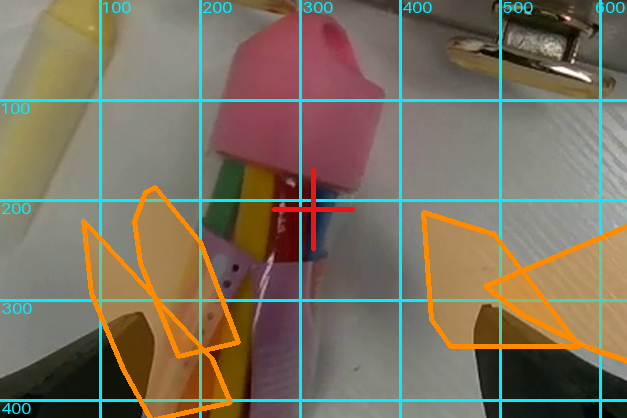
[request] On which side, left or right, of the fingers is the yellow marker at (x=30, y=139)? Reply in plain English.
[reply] Relative to the end effector, the yellow marker at (x=30, y=139) falls on the left.
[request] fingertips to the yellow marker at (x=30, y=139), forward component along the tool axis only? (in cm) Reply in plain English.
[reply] In the pointing direction, the distance still to close between the jaws and the yellow marker at (x=30, y=139) is 7.1 cm.
